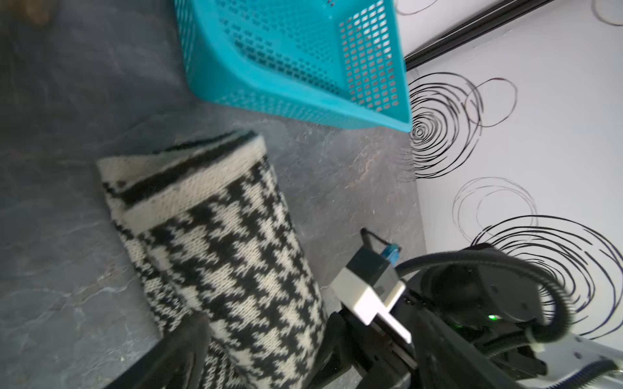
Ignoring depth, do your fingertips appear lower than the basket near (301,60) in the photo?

Yes

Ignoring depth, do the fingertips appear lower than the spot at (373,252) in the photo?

Yes

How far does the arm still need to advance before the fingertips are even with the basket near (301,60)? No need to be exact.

~31 cm

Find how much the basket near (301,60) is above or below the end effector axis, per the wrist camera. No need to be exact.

11 cm up

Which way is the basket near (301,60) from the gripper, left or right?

Left

